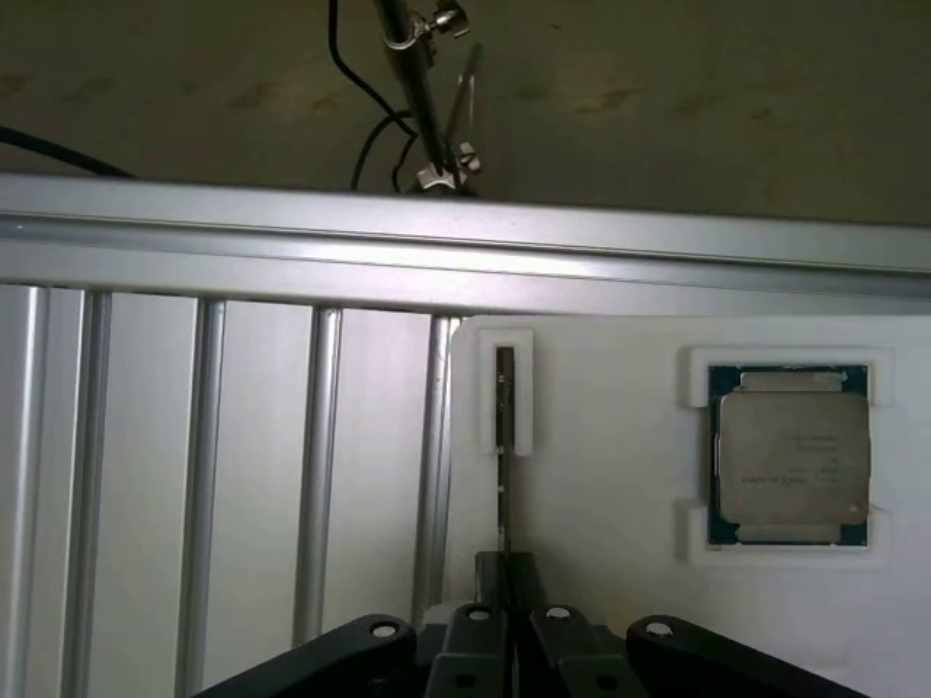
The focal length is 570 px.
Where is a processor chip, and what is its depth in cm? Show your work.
Location: (790, 428)
Edge pixels: (789, 542), (791, 366)
Size in pixels = √((791 - 789)² + (542 - 366)²) = 176 px
Actual size ≈ 5.1 cm
Depth = focal length · actual size / size in pixels = 570 · 5.1 / 176 = 16.5 cm
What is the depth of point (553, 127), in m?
1.043
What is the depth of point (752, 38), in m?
1.041
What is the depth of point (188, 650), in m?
0.192
